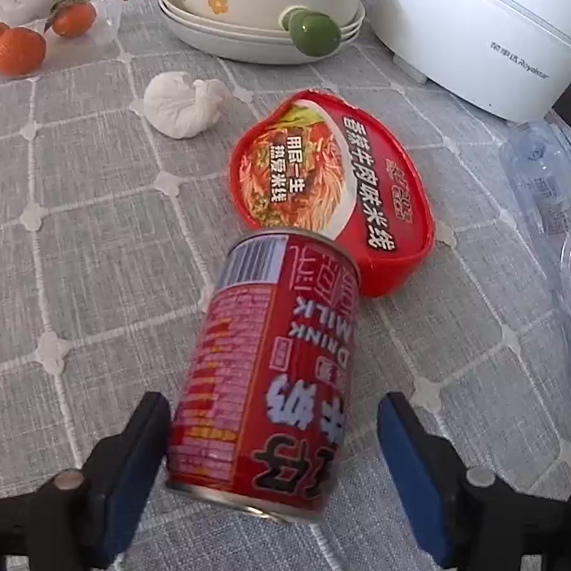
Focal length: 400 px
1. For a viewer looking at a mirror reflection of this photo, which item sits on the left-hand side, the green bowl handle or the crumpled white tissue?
the green bowl handle
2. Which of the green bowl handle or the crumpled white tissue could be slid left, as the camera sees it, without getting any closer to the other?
the crumpled white tissue
